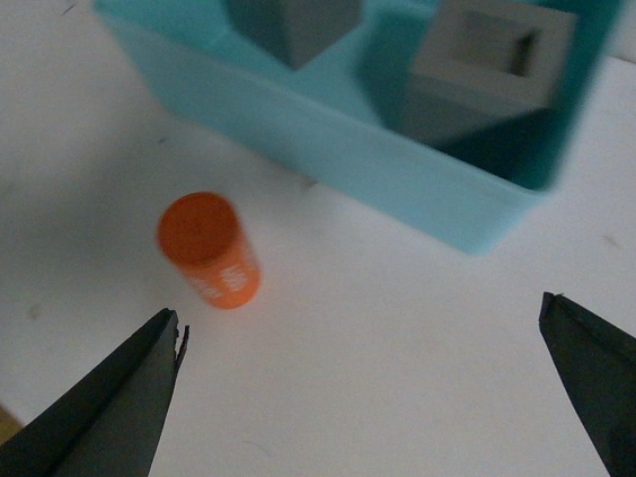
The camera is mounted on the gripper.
left or right to line up w/ the orange cylinder at <211, 248>? Tell me briefly. It may not be in the frame, in which case answer "not visible".
Answer: Left, no doubt.
